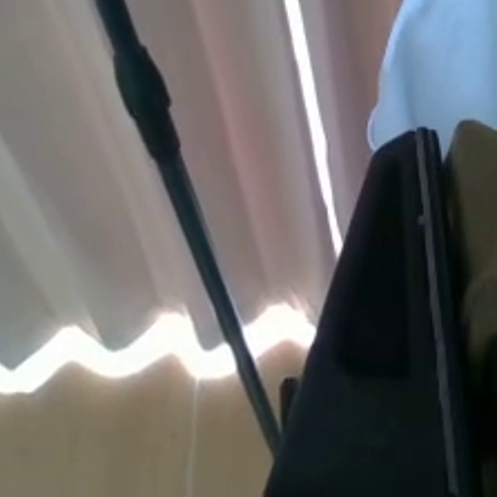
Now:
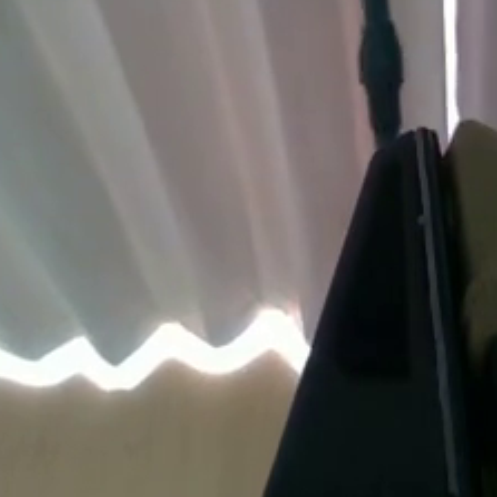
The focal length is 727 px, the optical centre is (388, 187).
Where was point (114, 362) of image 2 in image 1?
[10, 366]
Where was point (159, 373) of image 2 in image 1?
[59, 376]
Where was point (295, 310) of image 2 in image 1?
[188, 314]
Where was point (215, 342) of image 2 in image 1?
[111, 346]
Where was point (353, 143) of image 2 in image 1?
[220, 153]
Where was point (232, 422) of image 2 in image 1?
[125, 427]
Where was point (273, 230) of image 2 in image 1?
[154, 238]
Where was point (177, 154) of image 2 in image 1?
[44, 164]
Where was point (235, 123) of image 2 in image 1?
[98, 134]
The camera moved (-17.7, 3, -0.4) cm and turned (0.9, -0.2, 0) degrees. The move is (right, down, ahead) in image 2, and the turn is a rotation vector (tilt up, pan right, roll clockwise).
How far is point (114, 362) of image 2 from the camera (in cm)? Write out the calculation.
In image 1: (10, 366)
Lens distortion: small
With the camera's turn undone = (10, 366) rotated by (-0.9, 0.2, 0) degrees = (12, 378)
Parallax in x = 12 - 114 = -102 px
Pixels from centre = 12 - 388 = -376 px
Depth = (focal length * move right - pixels from centre * move ahead) / parallax = (727 * (-17.7) - (-376) * (-0.4)) / (-102) = (-12867.9 - 150.4) / (-102) = -13018.3 / (-102) = 127.6 cm
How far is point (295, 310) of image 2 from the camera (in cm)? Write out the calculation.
In image 1: (188, 314)
Lens distortion: small
With the camera's turn undone = (188, 314) rotated by (-0.9, 0.2, 0) degrees = (190, 326)
Parallax in x = 190 - 295 = -105 px
Pixels from centre = 190 - 388 = -198 px
Depth = (focal length * move right - pixels from centre * move ahead) / parallax = (727 * (-17.7) - (-198) * (-0.4)) / (-105) = (-12867.9 - 79.2) / (-105) = -12947.1 / (-105) = 123.3 cm
